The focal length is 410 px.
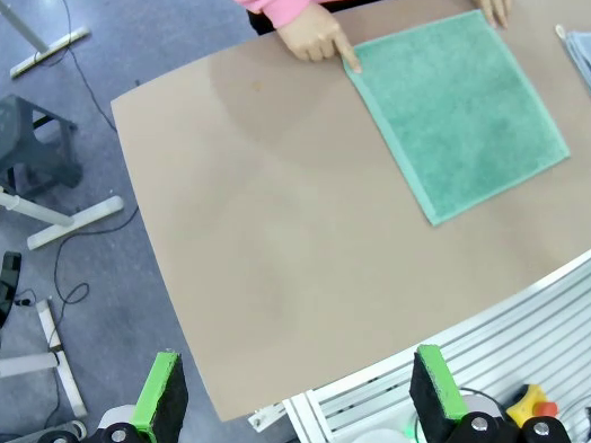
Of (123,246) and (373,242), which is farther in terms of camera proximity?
(123,246)

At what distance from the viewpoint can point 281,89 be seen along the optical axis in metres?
0.69

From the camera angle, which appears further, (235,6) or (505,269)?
(235,6)

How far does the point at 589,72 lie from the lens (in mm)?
671

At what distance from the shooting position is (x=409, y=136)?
25.97 inches

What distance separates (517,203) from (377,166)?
0.834ft

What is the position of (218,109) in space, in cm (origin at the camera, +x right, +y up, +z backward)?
(-13.3, 19.3, -68.1)

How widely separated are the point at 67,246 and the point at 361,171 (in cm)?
142.5

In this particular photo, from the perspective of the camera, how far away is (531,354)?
709mm

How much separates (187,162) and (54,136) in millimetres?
1387

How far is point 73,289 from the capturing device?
1.52 metres

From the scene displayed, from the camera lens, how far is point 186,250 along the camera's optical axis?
63.2 centimetres

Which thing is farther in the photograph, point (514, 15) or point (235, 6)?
point (235, 6)

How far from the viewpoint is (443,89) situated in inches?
26.65

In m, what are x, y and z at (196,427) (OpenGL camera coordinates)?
(-0.388, -0.797, -1.420)

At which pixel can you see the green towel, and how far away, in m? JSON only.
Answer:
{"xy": [451, 107], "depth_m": 0.669}

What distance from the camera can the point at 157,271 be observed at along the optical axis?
1527 mm

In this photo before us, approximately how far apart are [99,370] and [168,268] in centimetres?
114.0
